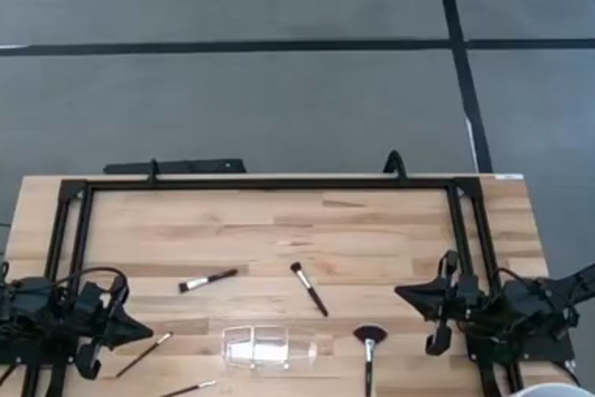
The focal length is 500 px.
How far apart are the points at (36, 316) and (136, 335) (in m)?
0.16
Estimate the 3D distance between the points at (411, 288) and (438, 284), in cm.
4.5
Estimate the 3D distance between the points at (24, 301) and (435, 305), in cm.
66.8
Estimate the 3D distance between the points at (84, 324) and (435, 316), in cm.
59.4
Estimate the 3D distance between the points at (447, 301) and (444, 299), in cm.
1.1
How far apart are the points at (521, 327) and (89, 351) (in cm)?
75.1
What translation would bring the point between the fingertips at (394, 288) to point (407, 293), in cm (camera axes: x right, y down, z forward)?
1.9, 0.7, -1.2
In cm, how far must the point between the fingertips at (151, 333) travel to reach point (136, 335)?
2.7
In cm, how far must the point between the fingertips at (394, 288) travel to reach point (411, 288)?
2.9
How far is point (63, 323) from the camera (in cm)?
83.8
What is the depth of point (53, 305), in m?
0.81
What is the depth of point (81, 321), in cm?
81.6
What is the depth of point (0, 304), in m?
0.85
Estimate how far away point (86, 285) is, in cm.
81.7
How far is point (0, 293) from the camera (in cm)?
85.9
